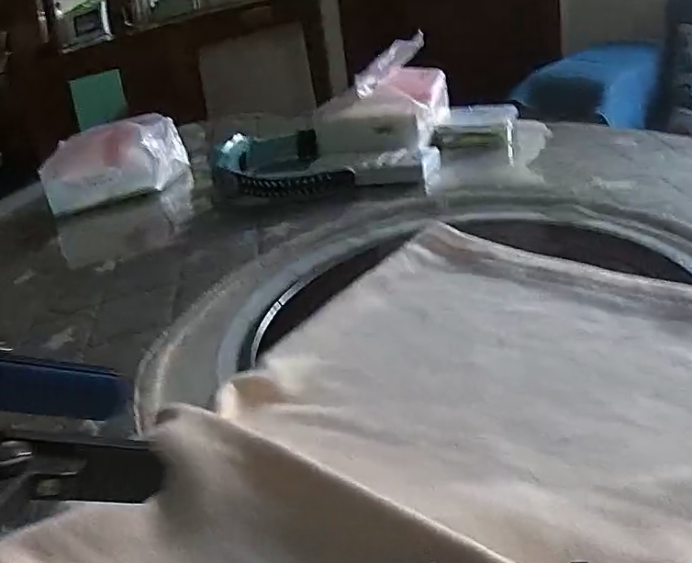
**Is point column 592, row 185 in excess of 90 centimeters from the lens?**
No.

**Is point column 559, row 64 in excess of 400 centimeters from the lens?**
No.

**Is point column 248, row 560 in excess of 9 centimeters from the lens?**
Yes.

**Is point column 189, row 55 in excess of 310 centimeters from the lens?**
No.

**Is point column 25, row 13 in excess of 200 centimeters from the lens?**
Yes.

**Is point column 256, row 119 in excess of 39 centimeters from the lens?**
Yes.

